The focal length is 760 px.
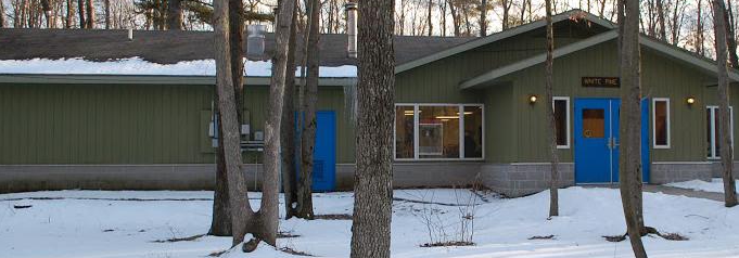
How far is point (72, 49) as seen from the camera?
18.6 meters

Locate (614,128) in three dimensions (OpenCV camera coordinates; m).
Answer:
(5.21, -0.01, 15.95)

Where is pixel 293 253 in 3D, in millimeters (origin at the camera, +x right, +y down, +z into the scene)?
(-915, 1502, 9289)

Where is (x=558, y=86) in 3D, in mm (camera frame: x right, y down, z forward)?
(3986, -904, 15895)

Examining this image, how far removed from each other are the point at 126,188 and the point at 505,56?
9.02 meters

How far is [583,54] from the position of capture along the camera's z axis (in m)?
16.0

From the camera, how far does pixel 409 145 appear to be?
1727cm

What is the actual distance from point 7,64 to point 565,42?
12.6m

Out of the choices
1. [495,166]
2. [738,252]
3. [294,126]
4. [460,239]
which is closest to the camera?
[738,252]

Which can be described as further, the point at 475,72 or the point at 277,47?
the point at 475,72

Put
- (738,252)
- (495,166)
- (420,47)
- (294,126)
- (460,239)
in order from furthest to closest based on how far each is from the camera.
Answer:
1. (420,47)
2. (495,166)
3. (294,126)
4. (460,239)
5. (738,252)

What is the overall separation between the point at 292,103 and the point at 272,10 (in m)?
11.3

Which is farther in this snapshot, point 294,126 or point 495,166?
point 495,166

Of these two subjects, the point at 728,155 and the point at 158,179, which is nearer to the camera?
the point at 728,155

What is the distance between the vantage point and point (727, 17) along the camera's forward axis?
93.8 feet

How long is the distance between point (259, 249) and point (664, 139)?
10506 millimetres

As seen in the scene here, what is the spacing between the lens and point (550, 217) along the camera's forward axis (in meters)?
12.6

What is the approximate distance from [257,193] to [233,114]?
7.36m

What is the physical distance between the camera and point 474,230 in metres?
12.2

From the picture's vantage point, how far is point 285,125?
533 inches

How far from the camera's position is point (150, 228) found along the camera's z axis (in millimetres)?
12902

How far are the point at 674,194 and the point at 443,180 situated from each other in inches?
204

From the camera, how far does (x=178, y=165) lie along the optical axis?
1690cm
